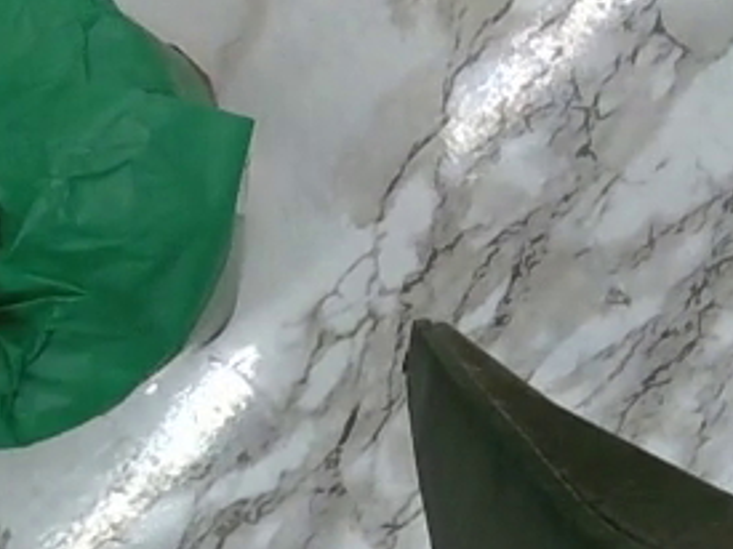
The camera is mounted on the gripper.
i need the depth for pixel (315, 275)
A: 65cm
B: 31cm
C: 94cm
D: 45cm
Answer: B
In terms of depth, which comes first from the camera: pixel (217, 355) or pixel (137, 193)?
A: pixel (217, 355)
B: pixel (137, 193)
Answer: B
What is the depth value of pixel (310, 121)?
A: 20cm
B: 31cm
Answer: B
